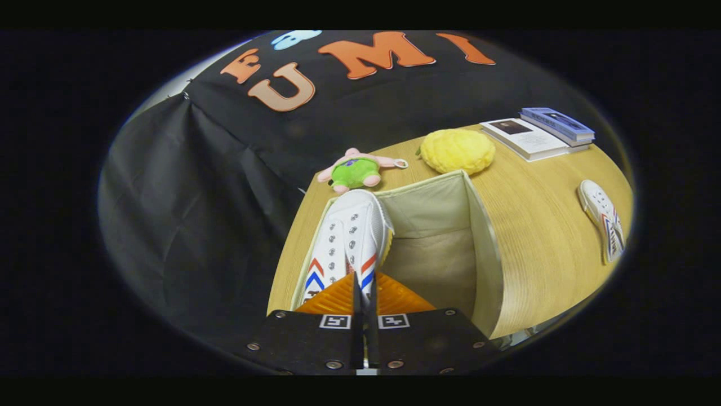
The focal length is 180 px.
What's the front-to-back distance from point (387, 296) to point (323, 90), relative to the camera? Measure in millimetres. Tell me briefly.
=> 458 millimeters more distance.
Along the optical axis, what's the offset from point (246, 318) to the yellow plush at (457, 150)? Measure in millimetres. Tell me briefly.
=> Estimated -234 millimeters.
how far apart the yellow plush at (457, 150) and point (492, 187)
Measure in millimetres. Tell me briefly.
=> Close to 112 millimeters.
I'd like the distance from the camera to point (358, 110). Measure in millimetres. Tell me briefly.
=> Estimated at 628 millimeters.
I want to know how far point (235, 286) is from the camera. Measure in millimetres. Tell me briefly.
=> Roughly 599 millimeters.
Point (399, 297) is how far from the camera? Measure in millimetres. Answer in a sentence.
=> Its depth is about 97 millimeters.
